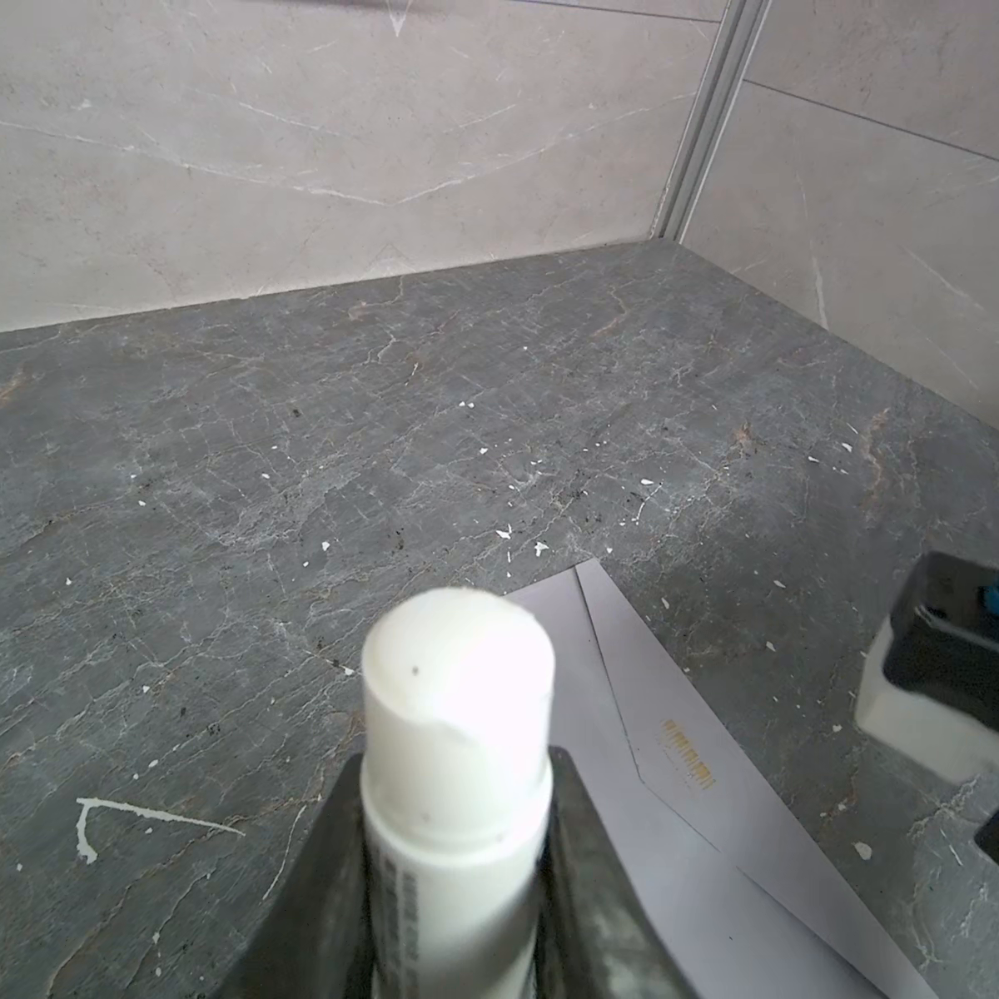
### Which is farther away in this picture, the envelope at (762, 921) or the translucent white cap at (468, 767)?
the envelope

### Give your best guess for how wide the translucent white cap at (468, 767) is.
0.8 in

